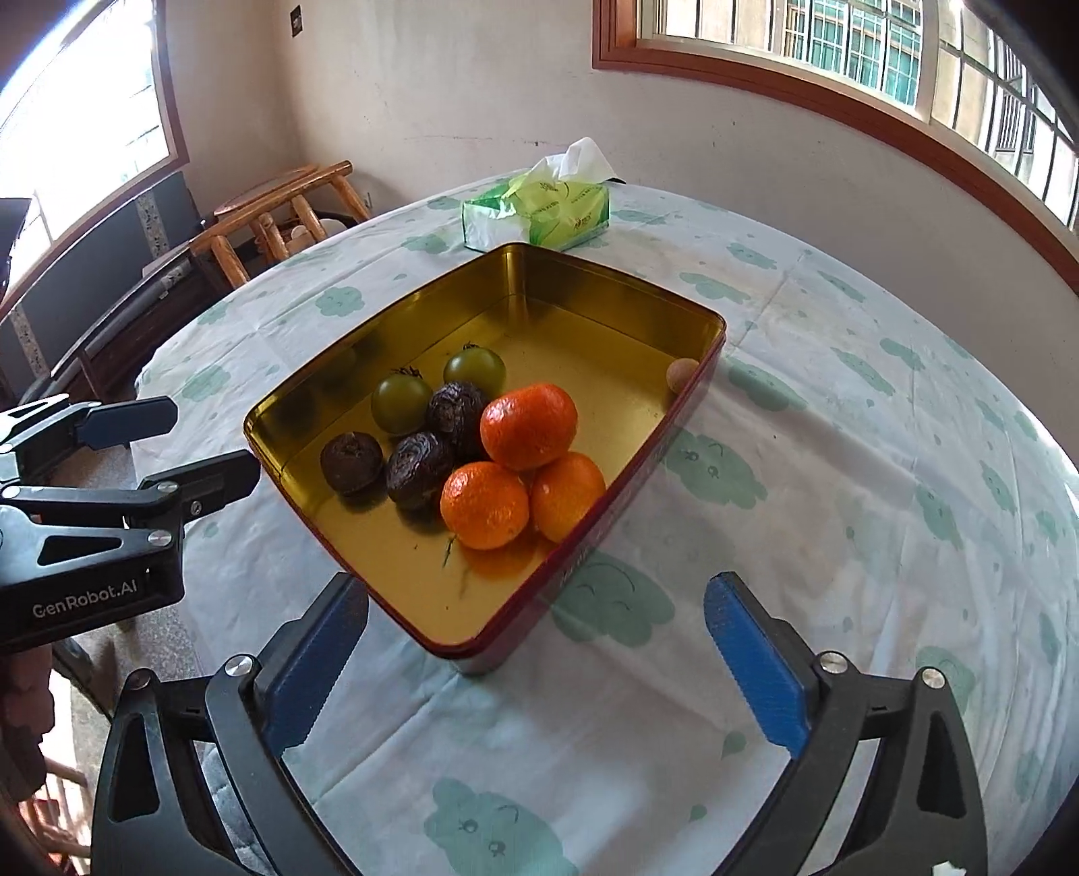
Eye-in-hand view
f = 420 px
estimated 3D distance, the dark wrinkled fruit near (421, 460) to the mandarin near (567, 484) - 7 cm.
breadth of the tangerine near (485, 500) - 4 cm.
